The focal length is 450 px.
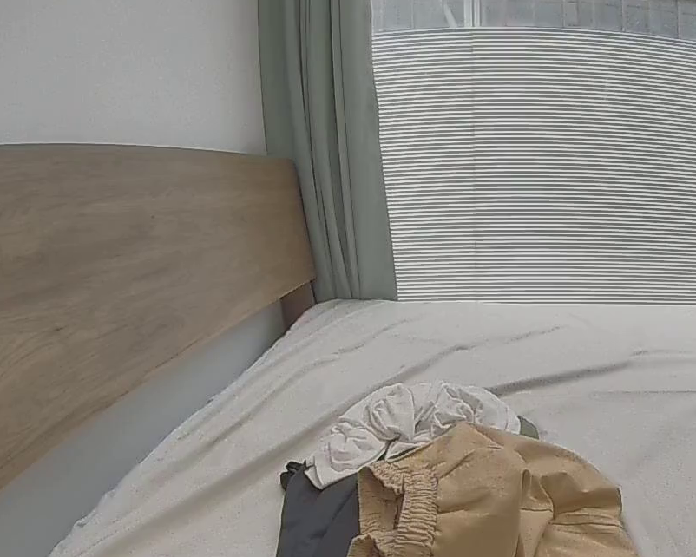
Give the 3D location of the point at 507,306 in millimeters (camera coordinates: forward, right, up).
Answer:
(1333, 487, -79)

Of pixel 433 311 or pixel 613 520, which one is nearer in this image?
pixel 613 520

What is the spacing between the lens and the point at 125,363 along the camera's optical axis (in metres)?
0.72

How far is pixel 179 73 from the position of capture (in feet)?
3.43

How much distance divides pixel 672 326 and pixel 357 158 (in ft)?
3.47

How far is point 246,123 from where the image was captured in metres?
1.37

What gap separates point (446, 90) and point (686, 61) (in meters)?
0.85

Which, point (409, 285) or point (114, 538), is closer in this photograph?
point (114, 538)

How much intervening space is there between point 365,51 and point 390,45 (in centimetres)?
19.3

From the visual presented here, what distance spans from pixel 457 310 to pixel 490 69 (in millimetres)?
819

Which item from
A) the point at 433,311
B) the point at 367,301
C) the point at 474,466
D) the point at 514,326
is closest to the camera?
the point at 474,466

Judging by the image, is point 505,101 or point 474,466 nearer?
point 474,466

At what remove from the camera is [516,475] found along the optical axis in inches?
12.42

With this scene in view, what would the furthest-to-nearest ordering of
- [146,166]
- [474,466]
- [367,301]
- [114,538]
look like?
[367,301] → [146,166] → [114,538] → [474,466]

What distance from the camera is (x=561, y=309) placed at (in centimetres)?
125.1

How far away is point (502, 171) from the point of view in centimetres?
146.3

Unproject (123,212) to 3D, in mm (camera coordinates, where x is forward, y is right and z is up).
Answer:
(769, -382, 119)

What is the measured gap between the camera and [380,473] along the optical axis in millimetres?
466

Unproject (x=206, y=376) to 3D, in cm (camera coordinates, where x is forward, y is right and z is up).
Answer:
(96.3, -30.8, -19.7)

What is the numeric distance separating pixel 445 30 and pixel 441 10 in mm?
74

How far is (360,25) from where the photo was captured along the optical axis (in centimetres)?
134.1

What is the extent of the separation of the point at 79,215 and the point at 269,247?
2.062 ft

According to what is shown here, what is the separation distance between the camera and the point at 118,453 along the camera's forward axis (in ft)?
2.24
